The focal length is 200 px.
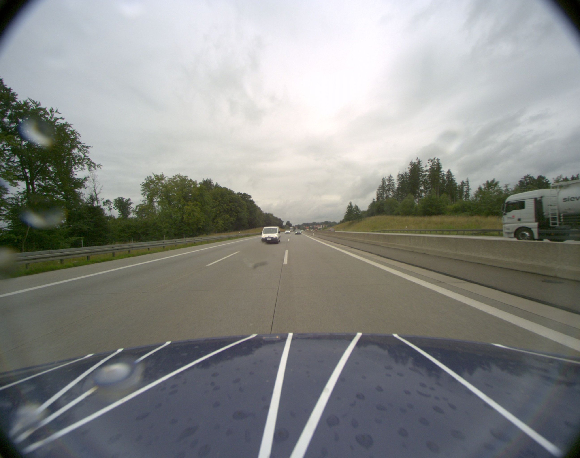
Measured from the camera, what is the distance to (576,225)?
11336 mm

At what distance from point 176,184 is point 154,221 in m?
24.6

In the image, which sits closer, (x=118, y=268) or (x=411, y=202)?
(x=118, y=268)

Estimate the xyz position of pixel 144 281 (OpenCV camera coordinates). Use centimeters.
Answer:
(-512, 175, 711)

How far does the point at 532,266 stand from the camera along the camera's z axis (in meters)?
5.82

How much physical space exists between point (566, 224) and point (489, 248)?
10.2 metres

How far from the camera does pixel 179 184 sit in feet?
187

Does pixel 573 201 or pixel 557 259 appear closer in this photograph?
pixel 557 259

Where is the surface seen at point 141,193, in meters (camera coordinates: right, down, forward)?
(-40.46, -10.19, 55.14)

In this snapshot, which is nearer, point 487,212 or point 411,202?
point 487,212

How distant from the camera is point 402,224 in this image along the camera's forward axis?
51.6 m

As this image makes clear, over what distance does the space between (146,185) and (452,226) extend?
66688mm

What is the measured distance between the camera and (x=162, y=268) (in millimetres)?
9525

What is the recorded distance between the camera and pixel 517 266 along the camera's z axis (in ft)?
20.4

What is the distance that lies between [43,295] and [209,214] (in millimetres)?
60826

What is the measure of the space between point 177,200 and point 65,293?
207 feet

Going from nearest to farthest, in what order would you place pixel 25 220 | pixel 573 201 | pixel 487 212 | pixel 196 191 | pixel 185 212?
pixel 573 201 → pixel 25 220 → pixel 487 212 → pixel 185 212 → pixel 196 191

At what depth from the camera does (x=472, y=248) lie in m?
7.76

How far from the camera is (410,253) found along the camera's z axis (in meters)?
11.5

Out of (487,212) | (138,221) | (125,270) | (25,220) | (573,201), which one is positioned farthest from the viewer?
(138,221)

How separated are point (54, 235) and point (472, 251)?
1790 inches

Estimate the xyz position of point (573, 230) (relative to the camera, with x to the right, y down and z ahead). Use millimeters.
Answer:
(15882, -36, 11453)

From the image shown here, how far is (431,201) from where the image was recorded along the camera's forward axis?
55773 mm
